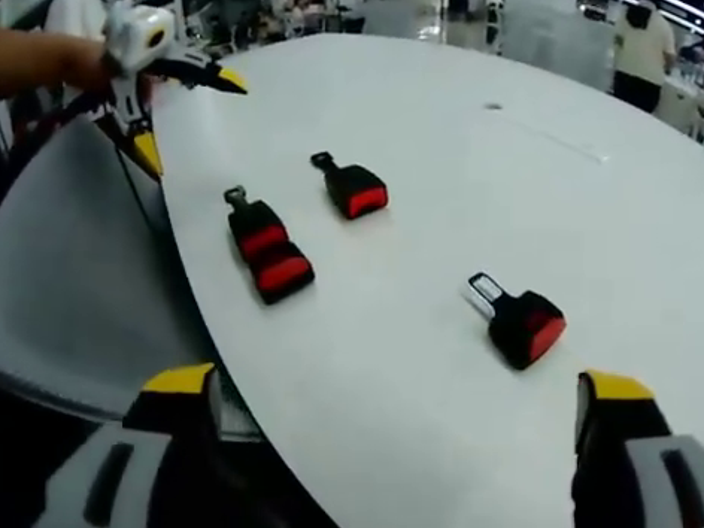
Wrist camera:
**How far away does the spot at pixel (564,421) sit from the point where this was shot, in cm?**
16.6 centimeters

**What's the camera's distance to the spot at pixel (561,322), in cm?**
19.3 centimeters

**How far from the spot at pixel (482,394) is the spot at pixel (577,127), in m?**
0.584 meters

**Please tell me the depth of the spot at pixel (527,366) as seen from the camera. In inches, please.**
7.7 inches

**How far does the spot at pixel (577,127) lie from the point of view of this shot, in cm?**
47.1 centimeters

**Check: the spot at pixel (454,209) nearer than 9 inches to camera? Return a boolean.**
false

